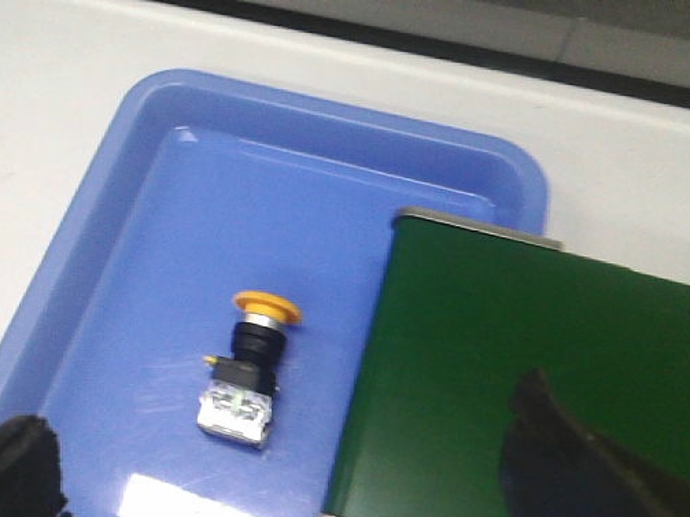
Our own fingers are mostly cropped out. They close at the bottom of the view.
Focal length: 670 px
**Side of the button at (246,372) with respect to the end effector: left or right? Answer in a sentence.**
For alignment with the button at (246,372), the direction of travel is left.

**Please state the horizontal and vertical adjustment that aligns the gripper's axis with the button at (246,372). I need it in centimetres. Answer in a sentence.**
To center the button at (246,372) on the tool axis, the gripper moves 1.4cm left and 8.3cm down.

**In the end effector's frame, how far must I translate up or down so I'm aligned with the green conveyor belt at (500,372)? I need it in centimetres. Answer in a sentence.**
In the gripper's frame, the vertical correction needed to align with the green conveyor belt at (500,372) is 6.6cm down.

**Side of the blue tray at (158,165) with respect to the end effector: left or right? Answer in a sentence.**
For alignment with the blue tray at (158,165), the direction of travel is left.

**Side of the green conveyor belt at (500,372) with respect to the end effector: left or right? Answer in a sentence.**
For alignment with the green conveyor belt at (500,372), the direction of travel is right.

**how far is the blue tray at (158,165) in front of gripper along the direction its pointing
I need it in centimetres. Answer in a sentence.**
Looking down the gripper's axis, the fingertips are behind the blue tray at (158,165) by 34.6cm.

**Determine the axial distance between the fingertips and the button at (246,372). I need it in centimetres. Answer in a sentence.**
Depth-wise, along the approach, the button at (246,372) lies in front of the fingers by 21.3cm.

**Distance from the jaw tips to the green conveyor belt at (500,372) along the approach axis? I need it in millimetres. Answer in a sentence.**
The approach depth from the fingertips to the green conveyor belt at (500,372) is about 177mm.

